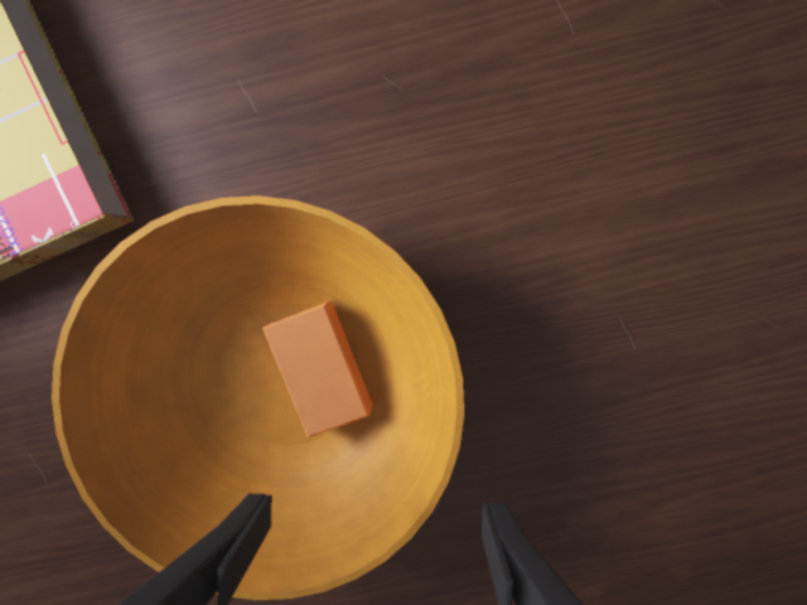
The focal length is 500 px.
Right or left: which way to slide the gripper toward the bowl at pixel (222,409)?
Confirmed: left.
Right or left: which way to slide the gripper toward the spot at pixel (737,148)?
Confirmed: right.
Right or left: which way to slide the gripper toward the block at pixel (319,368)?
Confirmed: left.
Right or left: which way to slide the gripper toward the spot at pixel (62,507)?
Confirmed: left.
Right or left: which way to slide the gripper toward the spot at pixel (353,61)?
Confirmed: left.
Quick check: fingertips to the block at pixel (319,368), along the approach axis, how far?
6.7 centimeters forward.
